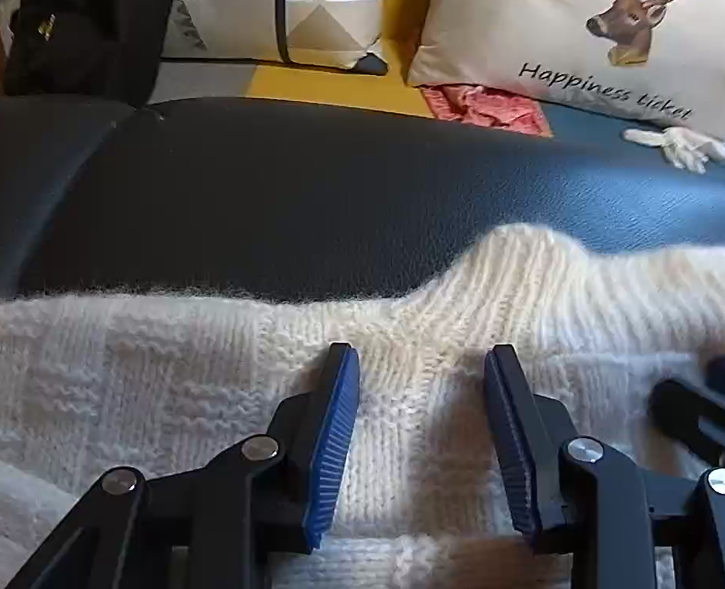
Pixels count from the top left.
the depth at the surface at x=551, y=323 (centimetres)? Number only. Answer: 13.4
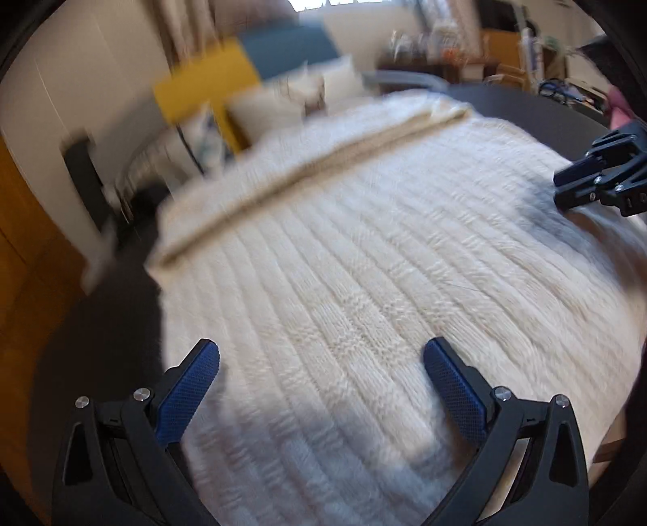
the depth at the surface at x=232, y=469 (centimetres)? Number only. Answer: 9.5
